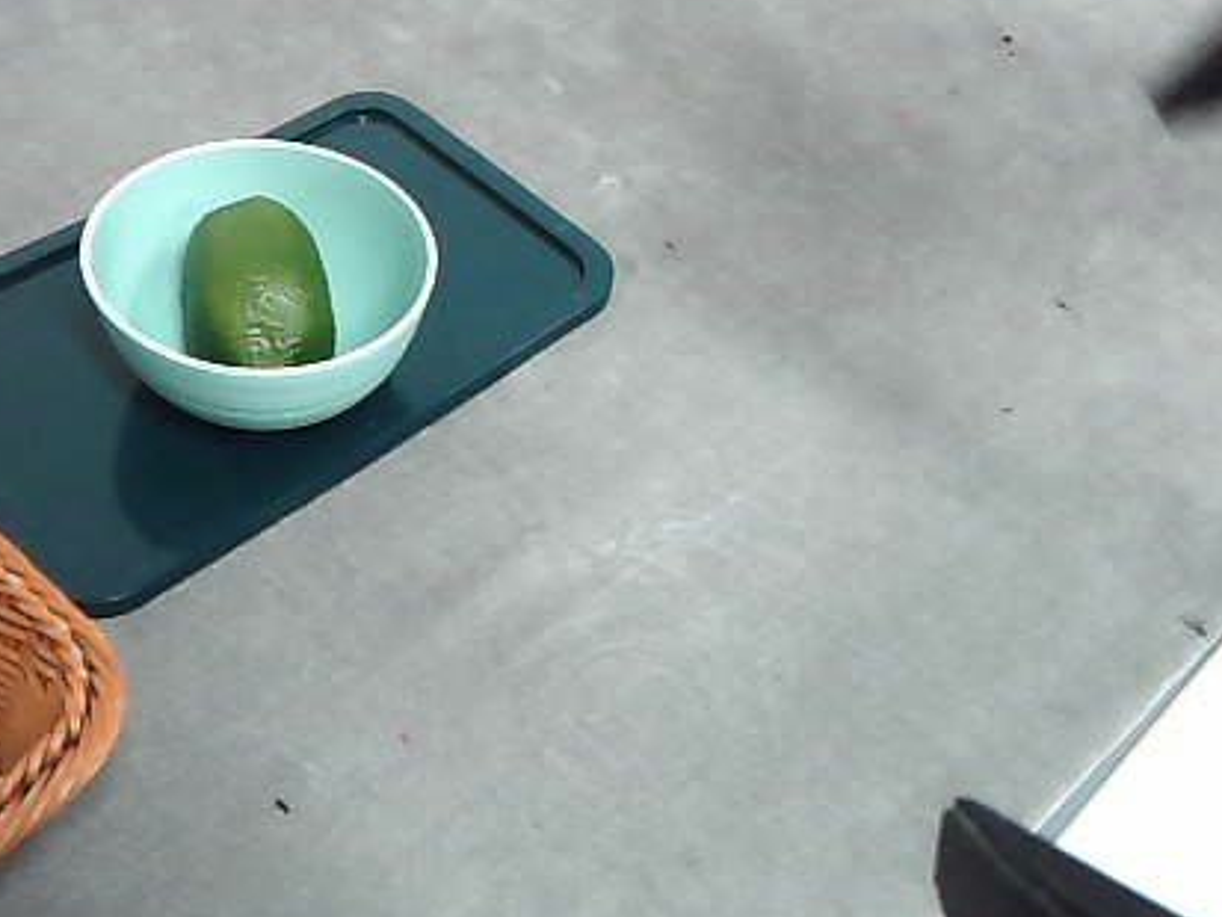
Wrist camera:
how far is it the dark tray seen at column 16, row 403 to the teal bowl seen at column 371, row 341 5.3 inches.
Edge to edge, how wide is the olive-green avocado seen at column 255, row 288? 2.0 inches.
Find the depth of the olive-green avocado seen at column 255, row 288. 18.1 inches.
